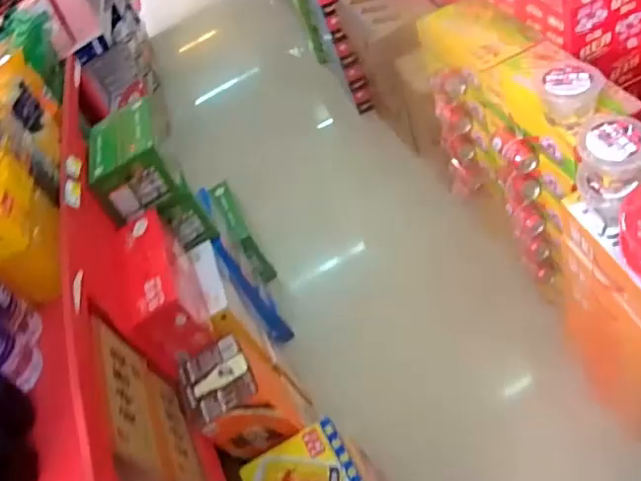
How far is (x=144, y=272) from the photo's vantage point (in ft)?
4.620

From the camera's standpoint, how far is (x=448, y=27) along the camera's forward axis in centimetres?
156.9

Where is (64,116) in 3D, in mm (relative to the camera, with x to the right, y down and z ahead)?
(-732, -342, 1571)

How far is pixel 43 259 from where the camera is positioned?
3.576 feet

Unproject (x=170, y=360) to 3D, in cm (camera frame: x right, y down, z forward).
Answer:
(-35.3, 26.7, 135.5)

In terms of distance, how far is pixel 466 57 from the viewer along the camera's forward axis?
4.943 ft

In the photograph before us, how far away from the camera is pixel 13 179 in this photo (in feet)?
3.556

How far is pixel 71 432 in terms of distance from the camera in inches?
34.34

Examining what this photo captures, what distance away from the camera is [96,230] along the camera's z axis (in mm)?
1380

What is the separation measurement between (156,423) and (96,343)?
207 mm

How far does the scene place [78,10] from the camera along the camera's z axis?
8.238 feet

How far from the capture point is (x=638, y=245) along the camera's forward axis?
980 millimetres

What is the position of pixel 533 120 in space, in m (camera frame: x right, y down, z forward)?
(0.488, -0.287, 1.335)
